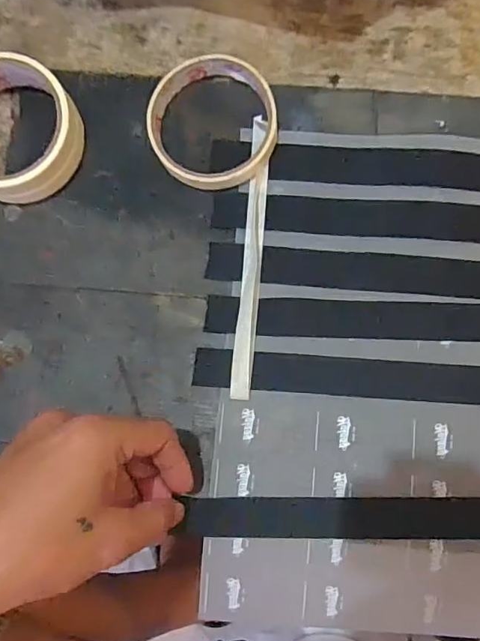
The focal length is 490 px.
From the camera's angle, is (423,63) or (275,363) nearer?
(275,363)

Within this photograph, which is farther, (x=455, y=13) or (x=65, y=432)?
(x=455, y=13)

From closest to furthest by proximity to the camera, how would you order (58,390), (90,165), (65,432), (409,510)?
(65,432) → (409,510) → (58,390) → (90,165)

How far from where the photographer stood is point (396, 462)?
296 millimetres

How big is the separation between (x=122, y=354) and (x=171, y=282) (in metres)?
0.059

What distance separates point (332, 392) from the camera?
318 mm

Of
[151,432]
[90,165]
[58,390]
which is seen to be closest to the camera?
[151,432]

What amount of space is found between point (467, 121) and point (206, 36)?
19.2 cm

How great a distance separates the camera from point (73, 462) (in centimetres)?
22.7

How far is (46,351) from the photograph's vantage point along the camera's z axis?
34.8 cm

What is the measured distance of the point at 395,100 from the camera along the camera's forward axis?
35.8cm

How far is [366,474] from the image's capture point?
297 mm

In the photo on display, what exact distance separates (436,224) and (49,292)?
0.266m

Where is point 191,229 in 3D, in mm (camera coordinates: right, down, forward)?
(-32, -59, 354)

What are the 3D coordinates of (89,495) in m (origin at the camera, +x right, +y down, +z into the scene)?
(-0.070, 0.082, 0.226)

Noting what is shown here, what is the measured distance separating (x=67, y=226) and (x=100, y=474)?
196mm

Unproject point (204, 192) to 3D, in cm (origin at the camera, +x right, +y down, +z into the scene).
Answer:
(-2.3, -8.4, 35.7)

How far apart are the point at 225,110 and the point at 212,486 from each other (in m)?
0.256

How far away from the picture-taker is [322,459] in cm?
30.3

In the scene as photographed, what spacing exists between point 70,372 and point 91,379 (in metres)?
0.016

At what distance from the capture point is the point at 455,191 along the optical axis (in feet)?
1.099

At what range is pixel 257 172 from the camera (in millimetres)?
350

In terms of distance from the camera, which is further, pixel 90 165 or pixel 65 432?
pixel 90 165
